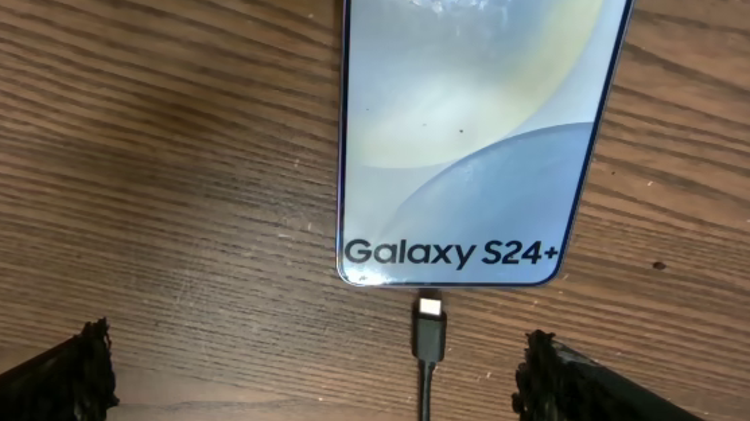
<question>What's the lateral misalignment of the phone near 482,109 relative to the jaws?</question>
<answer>1.8 in right</answer>
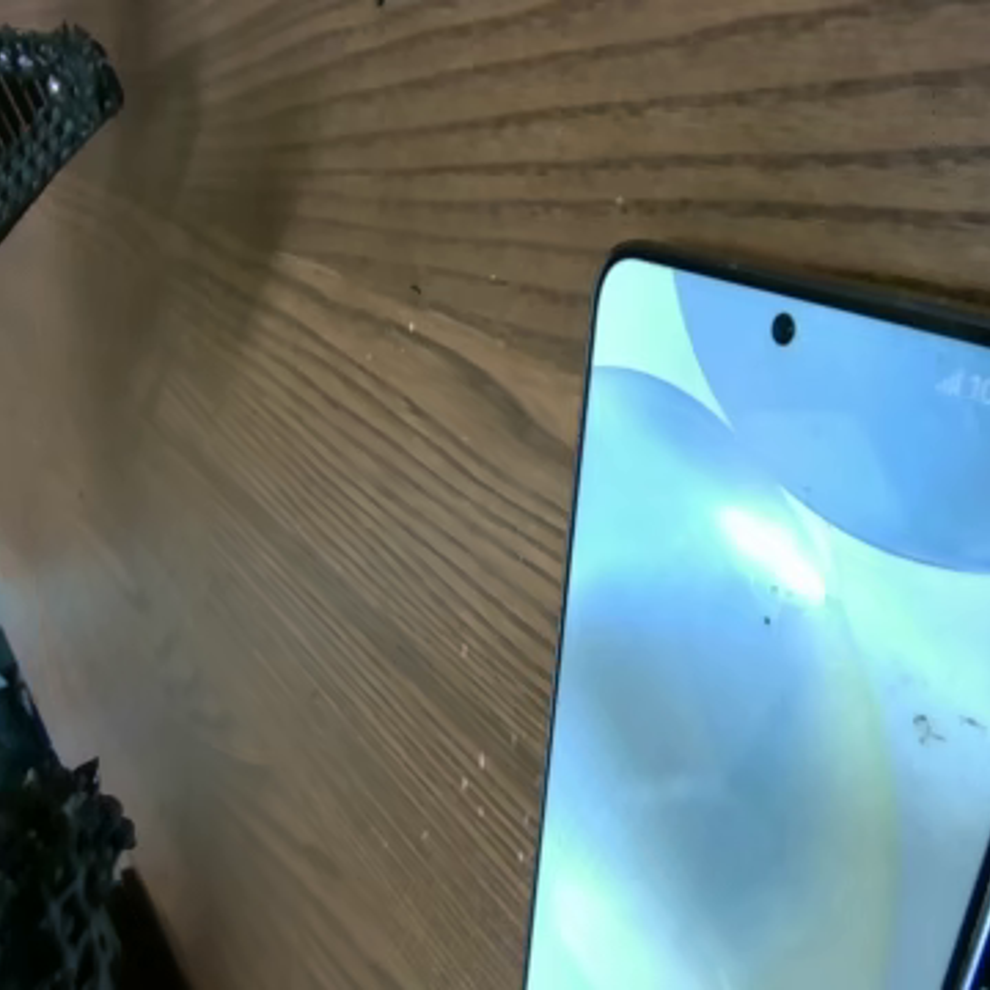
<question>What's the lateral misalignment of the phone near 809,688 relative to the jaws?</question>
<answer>1.1 in right</answer>
